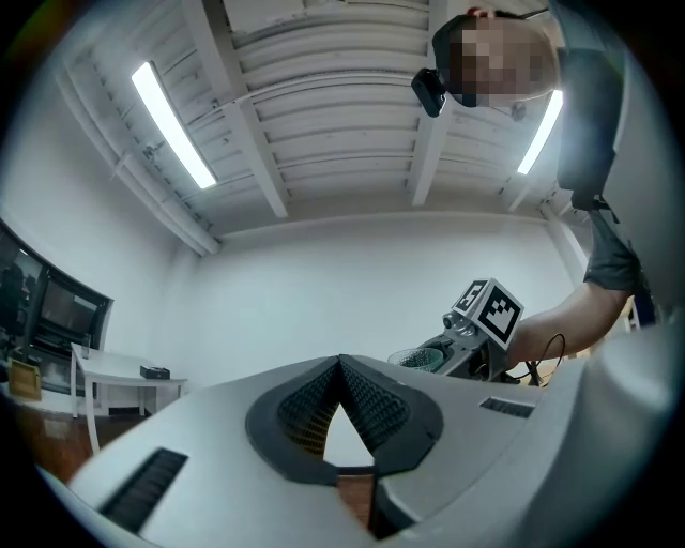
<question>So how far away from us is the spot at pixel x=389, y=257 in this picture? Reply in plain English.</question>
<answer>Looking through the camera, the spot at pixel x=389, y=257 is about 156 centimetres away.</answer>
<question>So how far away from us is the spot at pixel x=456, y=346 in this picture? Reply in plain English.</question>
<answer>Looking through the camera, the spot at pixel x=456, y=346 is about 20 centimetres away.</answer>
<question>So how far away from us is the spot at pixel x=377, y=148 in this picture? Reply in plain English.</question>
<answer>Looking through the camera, the spot at pixel x=377, y=148 is about 129 centimetres away.</answer>
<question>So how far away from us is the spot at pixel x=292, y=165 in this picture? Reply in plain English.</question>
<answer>Looking through the camera, the spot at pixel x=292, y=165 is about 141 centimetres away.</answer>
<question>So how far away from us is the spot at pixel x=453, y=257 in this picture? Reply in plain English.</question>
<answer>Looking through the camera, the spot at pixel x=453, y=257 is about 146 centimetres away.</answer>
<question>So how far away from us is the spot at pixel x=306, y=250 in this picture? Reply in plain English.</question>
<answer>Looking through the camera, the spot at pixel x=306, y=250 is about 173 centimetres away.</answer>
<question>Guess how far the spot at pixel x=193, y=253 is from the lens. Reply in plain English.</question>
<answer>The range from the camera to the spot at pixel x=193, y=253 is 181 centimetres.</answer>
